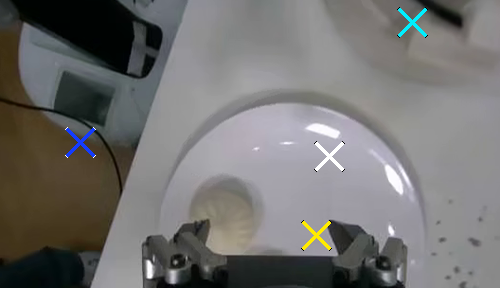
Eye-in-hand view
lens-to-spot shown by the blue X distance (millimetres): 1182
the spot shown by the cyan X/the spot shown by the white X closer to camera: spot shown by the cyan X
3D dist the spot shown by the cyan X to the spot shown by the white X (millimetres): 169
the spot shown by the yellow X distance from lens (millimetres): 385
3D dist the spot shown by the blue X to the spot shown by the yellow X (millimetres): 1078
